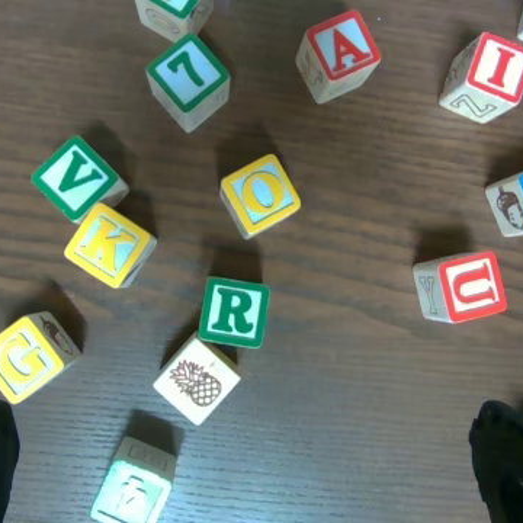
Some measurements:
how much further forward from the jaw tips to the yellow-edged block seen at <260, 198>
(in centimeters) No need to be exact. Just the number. 14
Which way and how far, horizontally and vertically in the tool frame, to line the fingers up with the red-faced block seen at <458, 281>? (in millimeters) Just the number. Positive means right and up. 106, -37
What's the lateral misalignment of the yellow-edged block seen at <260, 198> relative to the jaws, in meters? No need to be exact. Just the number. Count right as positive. 0.01
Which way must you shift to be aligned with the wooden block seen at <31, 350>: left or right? left
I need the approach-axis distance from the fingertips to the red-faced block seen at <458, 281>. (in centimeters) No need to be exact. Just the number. 13
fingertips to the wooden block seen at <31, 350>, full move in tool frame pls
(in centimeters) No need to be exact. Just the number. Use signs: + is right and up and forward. -9, -6, 10
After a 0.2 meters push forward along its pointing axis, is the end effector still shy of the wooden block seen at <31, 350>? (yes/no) no
